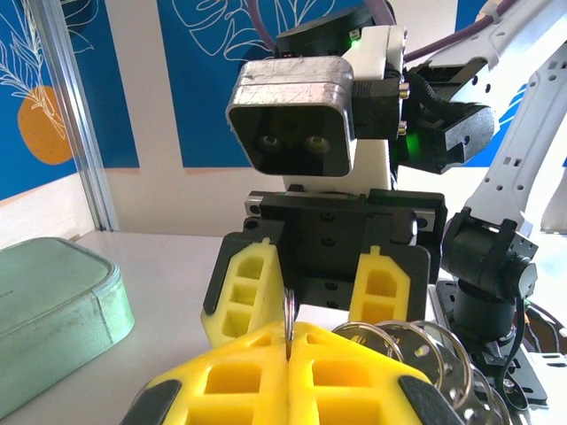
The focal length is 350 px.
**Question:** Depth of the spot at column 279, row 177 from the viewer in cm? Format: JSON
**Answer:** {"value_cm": 73.9}

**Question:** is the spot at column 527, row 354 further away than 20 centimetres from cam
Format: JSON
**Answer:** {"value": true}

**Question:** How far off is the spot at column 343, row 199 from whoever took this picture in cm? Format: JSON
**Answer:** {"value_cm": 16.2}

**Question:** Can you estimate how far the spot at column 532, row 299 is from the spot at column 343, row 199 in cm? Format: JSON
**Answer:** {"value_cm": 46.2}

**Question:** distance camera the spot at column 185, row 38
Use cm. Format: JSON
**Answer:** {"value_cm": 67.8}

